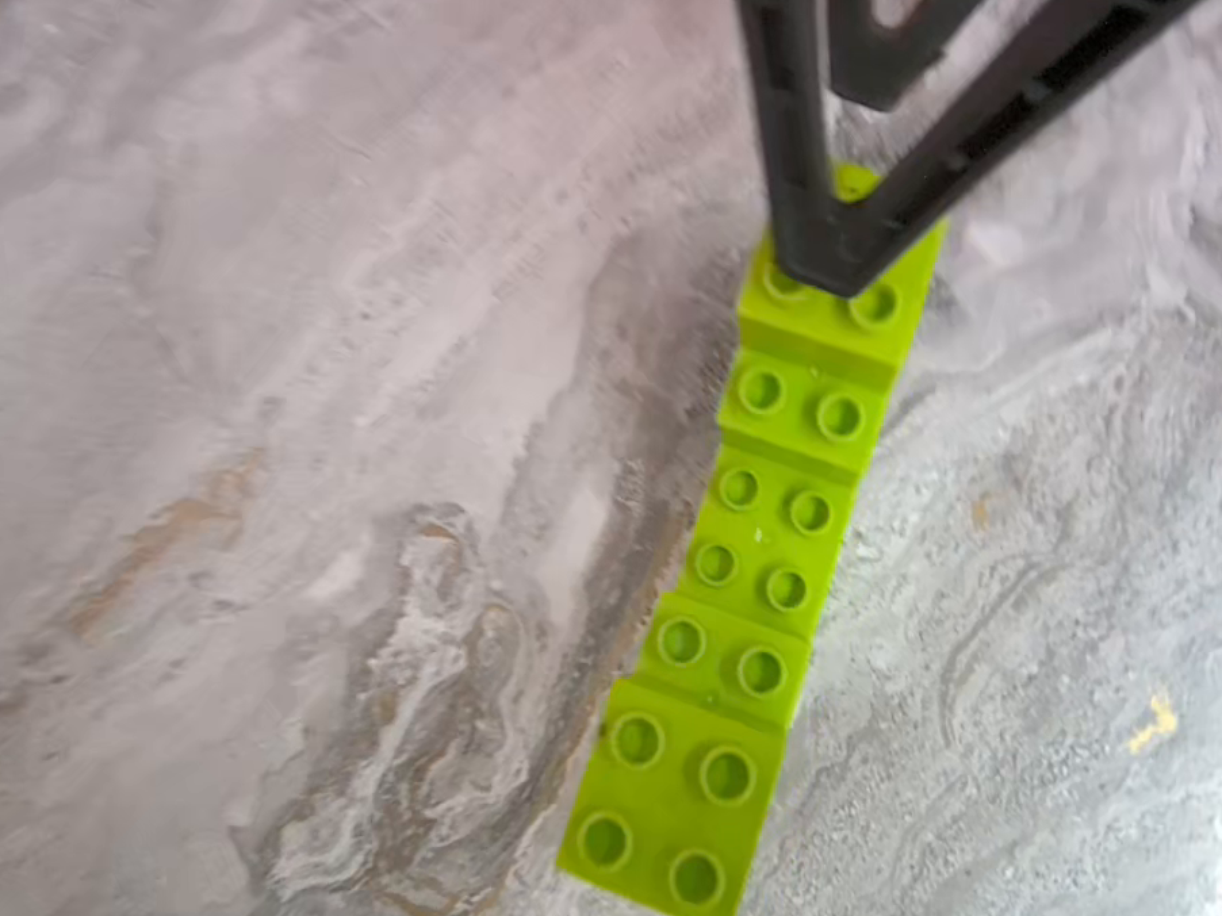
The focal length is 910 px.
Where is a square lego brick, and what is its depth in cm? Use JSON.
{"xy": [686, 769], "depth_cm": 15.9}
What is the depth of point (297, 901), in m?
0.239
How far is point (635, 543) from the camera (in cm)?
24.1
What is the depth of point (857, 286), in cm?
14.9
